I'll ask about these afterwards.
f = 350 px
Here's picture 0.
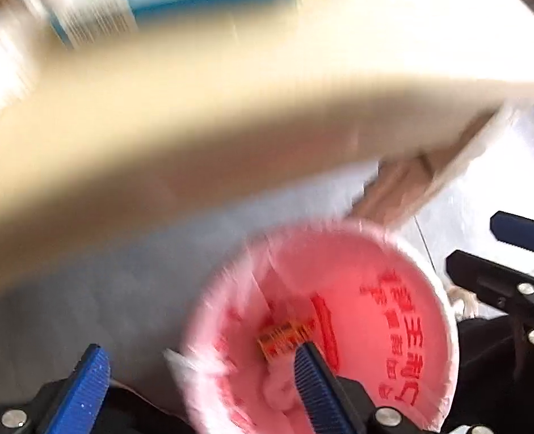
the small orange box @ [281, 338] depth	48 centimetres
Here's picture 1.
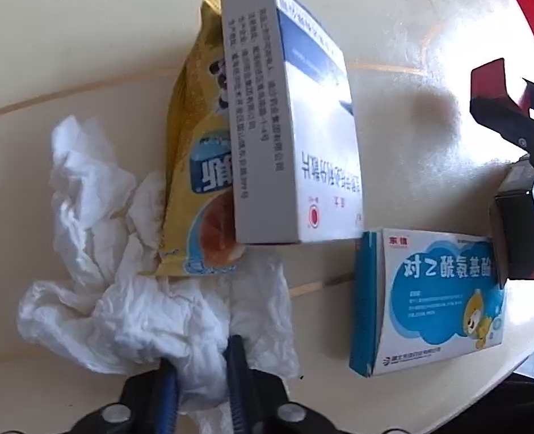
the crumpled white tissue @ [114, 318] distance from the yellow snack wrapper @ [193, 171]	5 centimetres
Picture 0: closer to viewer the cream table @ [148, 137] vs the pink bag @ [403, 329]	The cream table
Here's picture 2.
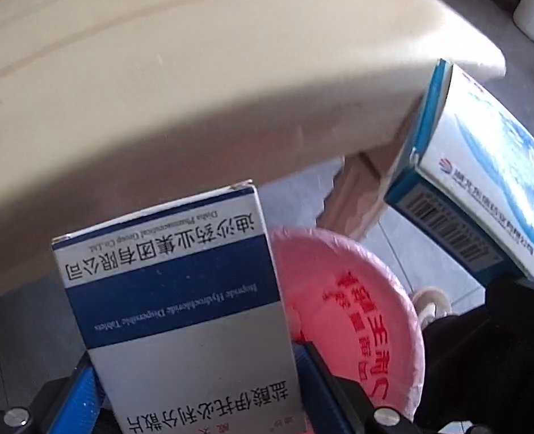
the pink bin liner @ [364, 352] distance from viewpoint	40 centimetres
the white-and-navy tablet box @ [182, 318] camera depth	9 centimetres
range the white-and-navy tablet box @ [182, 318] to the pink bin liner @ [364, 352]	36 centimetres
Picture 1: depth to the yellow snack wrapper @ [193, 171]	11 centimetres
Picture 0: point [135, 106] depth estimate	13 centimetres
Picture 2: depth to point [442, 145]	8 centimetres
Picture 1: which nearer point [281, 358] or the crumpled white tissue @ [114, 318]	The crumpled white tissue @ [114, 318]
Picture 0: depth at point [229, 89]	14 centimetres
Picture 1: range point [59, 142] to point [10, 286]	6 centimetres
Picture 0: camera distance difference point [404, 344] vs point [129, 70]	21 centimetres
